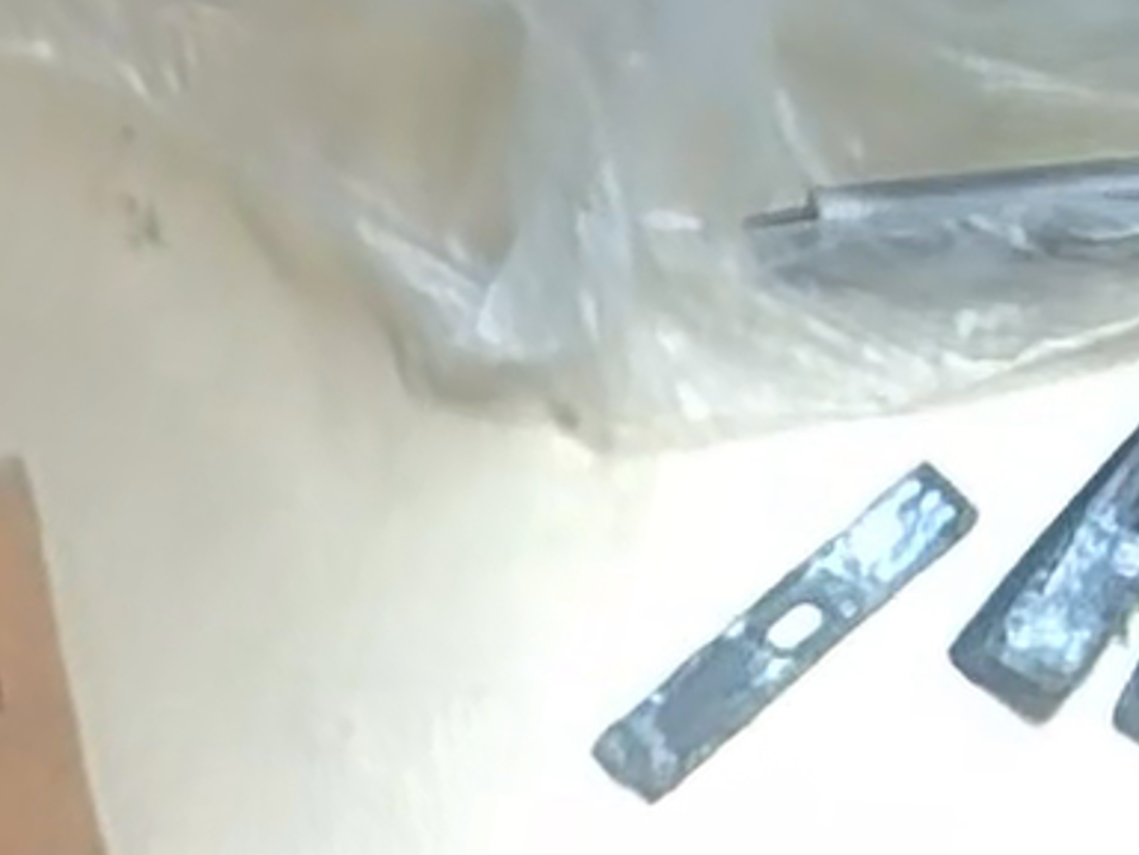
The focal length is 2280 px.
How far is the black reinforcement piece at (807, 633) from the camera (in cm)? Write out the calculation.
Opposite edges: (613, 782), (956, 487)
True span: about 5.1 cm
Span in pixels = sqrt((956 - 613)^2 + (782 - 487)^2) = 452 px
Distance from the camera = focal length * true span / span in pixels = 2280 * 5.1 / 452 = 25.7 cm
